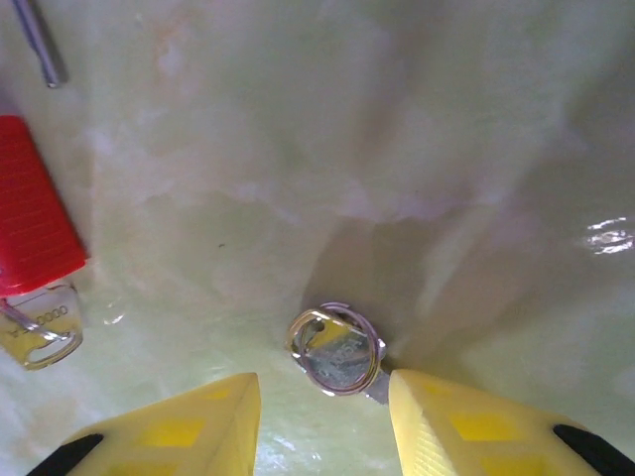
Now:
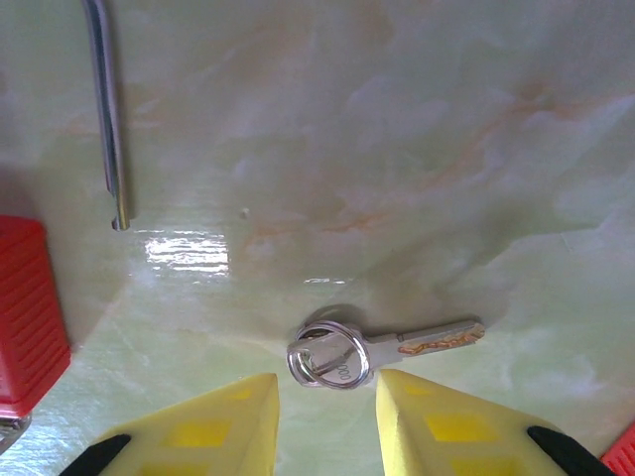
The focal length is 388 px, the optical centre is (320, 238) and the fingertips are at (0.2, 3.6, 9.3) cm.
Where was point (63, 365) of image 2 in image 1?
[74, 260]
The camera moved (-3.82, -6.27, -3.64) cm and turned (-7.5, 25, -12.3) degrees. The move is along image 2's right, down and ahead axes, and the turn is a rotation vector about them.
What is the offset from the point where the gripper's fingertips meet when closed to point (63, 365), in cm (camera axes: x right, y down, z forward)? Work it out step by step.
Match in image 1: (74, 260)
Lens distortion: small
Without the rotation = (74, 260) rotated by (7.5, -25, 12.3) degrees = (-283, 97)
Parallax in x = -283 - 63 = -346 px
Pixels from centre = -283 - 320 = -603 px
Depth = (focal length × move right - pixels from centre × move ahead) / parallax = (388 × (-3.82) - (-603) × (-3.64)) / (-346) = (-1482.16 - 2194.92) / (-346) = -3677.08 / (-346) = 10.6 cm
Right of the camera = (x - centre x) × depth / focal length = (63 - 320) × 10.6 / 388 = -7.0 cm
Down from the camera = (y - centre y) × depth / focal length = (365 - 238) × 10.6 / 388 = 3.5 cm
From the fingertips = (right, down, depth) - fingertips = (-7.0, 3.5, 10.6) - (0.2, 3.6, 9.3) = (-7.2, -0.1, 1.3) cm
Would closing now pinch that exact spot? no
